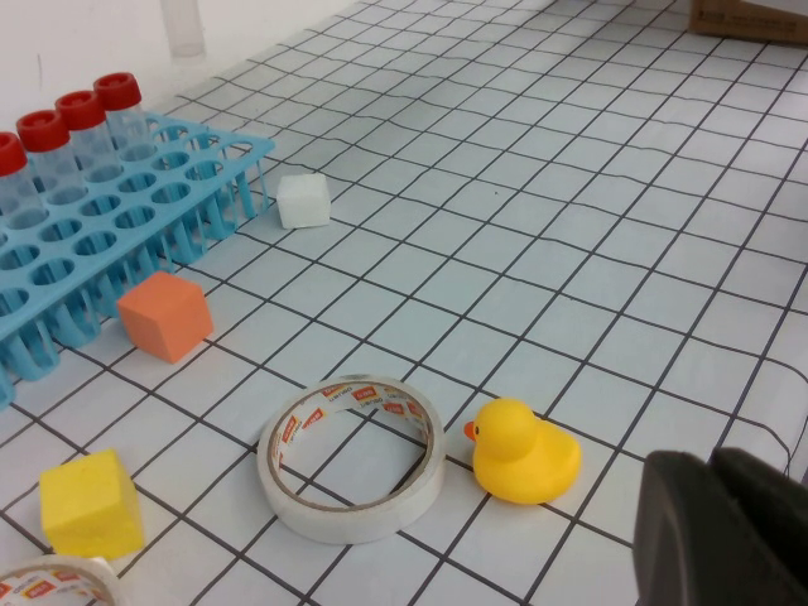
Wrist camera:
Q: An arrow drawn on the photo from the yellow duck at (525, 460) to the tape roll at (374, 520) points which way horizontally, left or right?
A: Left.
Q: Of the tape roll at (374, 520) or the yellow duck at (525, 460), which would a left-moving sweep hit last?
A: The tape roll.
